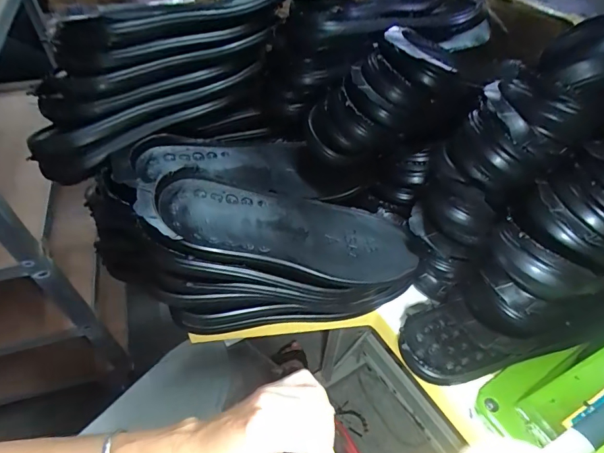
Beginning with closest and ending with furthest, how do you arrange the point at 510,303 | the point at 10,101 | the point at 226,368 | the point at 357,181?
the point at 510,303
the point at 357,181
the point at 226,368
the point at 10,101

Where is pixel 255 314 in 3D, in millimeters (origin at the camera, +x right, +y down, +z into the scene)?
(-50, 96, 433)

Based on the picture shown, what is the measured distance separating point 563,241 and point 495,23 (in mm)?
381

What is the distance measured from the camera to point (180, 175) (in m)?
0.388

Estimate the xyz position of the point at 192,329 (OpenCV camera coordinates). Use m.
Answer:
(-0.119, 0.113, 0.434)

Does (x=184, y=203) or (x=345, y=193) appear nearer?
(x=184, y=203)

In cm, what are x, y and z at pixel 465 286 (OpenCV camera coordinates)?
(18.6, 6.9, 44.8)

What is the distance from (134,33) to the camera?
0.435 metres

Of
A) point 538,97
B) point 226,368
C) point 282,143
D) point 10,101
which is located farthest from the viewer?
point 10,101

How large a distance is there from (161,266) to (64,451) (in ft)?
0.566

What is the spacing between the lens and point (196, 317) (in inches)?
16.33

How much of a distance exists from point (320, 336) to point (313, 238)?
51.3 centimetres

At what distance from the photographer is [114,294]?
1.370 m

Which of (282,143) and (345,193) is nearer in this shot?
(345,193)

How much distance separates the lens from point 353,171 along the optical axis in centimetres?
47.7

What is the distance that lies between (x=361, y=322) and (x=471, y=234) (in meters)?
0.177

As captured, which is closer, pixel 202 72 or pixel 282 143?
pixel 202 72

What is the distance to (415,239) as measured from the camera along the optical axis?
1.439ft

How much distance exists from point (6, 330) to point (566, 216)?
3.309 ft

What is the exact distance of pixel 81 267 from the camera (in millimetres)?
1055

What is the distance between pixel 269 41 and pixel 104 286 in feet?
3.772

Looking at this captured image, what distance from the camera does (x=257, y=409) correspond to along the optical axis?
293 mm

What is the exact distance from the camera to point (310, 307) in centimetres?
43.7
